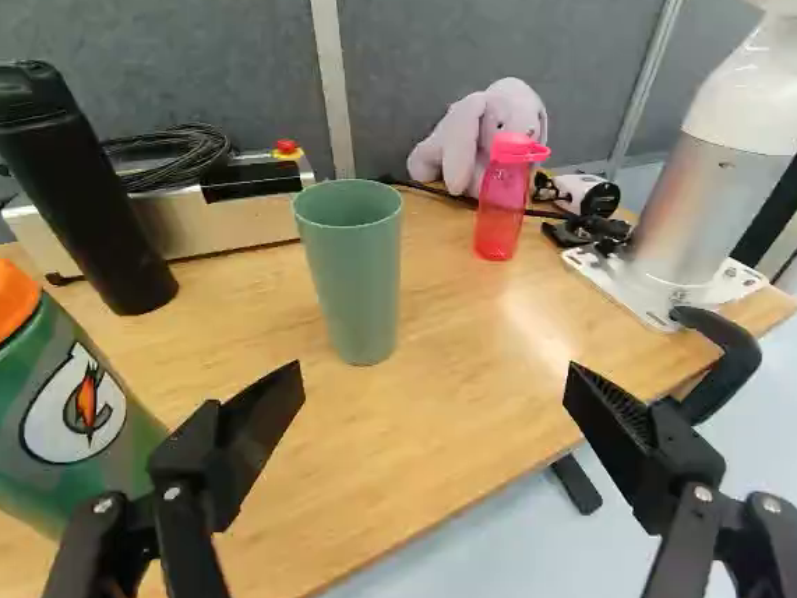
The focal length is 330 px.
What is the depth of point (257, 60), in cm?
53.1
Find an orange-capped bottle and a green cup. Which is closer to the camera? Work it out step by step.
Orange-capped bottle: pixel (81, 421), depth ≈ 15.0 cm
Green cup: pixel (352, 274), depth ≈ 26.2 cm
Comparison: 15.0 < 26.2
Answer: orange-capped bottle
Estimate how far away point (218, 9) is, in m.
0.475
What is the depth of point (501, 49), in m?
0.693
